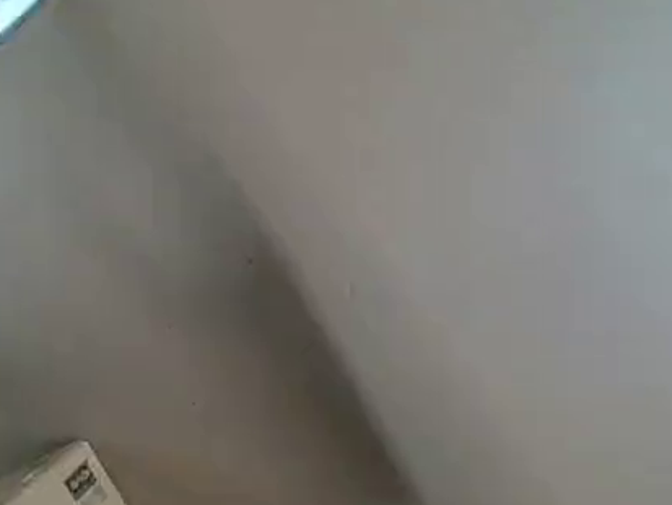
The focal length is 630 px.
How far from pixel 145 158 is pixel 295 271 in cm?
17.6

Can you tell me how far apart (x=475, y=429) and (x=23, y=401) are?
17.91 inches

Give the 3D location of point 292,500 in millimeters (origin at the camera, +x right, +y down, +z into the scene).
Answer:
(-44, 250, 614)

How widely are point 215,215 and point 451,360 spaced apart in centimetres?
26.1

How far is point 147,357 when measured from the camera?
1.999ft

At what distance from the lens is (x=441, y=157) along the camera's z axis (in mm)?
580

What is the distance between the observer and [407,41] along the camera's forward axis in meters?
0.574

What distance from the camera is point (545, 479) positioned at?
59.9 cm

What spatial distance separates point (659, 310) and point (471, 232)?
186mm

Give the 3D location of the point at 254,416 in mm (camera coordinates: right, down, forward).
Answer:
(-81, 162, 609)

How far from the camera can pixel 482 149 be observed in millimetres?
578

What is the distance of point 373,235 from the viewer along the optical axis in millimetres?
589

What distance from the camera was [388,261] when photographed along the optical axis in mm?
590

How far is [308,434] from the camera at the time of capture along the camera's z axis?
60.8 cm

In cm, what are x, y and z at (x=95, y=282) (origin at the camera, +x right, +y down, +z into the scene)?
(-23.6, 2.9, 60.6)

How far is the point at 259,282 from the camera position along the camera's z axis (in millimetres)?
598

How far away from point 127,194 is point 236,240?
0.113 m

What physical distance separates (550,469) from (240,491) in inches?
12.05
